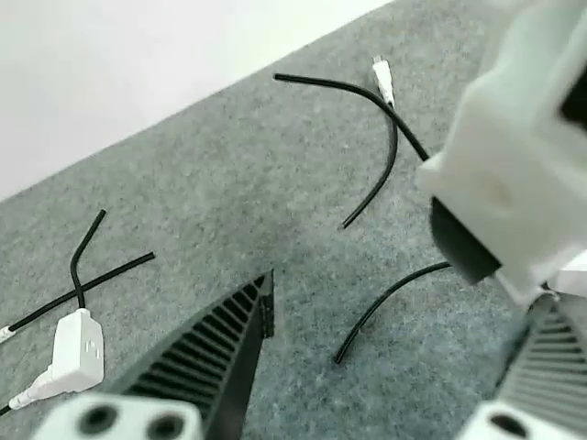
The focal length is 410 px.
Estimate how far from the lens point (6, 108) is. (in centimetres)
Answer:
42.1 cm.
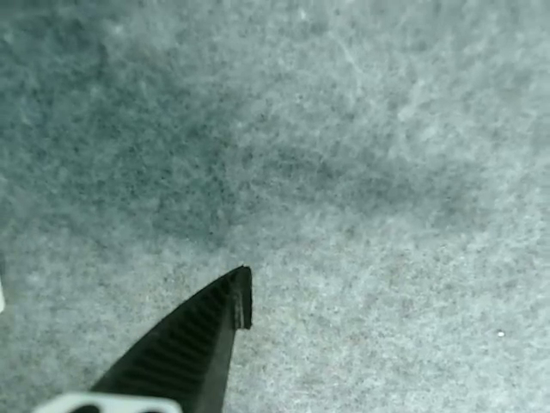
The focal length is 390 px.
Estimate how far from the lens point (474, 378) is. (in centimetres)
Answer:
14.9 cm.
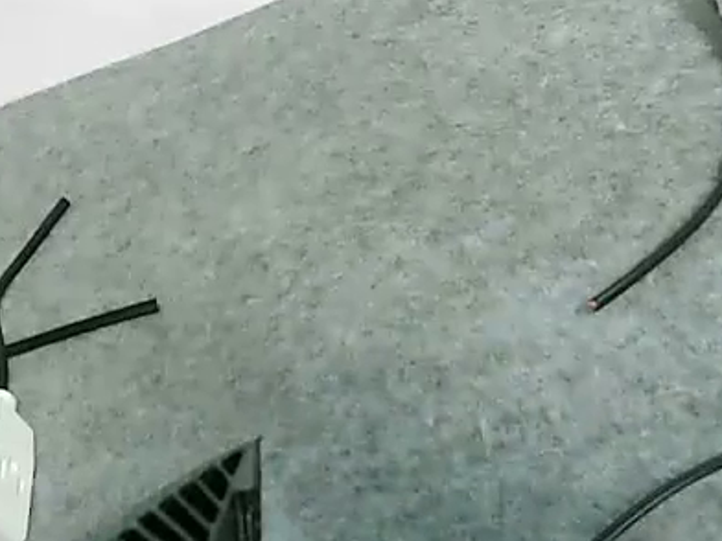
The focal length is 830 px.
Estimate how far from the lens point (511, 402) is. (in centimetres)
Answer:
24.0 cm.
